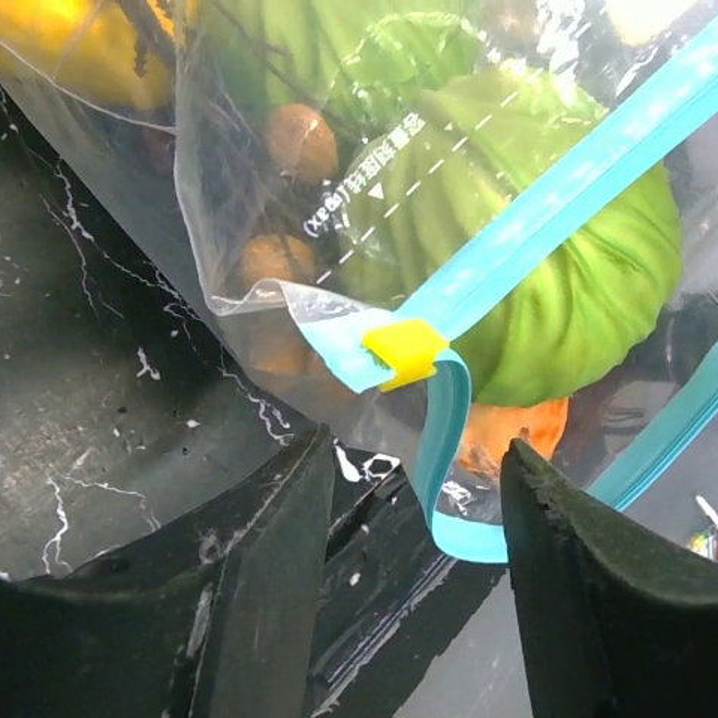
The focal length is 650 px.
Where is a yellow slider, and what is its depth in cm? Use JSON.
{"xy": [406, 347], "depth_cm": 10.9}
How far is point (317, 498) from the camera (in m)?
0.135
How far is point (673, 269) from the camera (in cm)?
17.3
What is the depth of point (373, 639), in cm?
38.4
